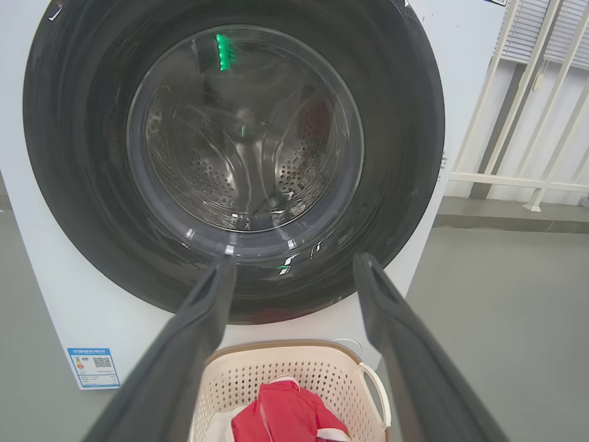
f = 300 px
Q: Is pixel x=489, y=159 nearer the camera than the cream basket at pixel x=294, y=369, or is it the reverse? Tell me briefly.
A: That's the cream basket at pixel x=294, y=369.
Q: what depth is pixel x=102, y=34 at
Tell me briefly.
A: It's roughly 29 centimeters from the lens.
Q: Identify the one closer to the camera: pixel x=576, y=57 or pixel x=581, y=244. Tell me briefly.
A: Pixel x=576, y=57, it seems.
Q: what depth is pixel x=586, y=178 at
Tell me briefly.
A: It's about 152 centimeters away.
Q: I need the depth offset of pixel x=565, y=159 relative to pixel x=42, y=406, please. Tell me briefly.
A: 98 centimeters farther.
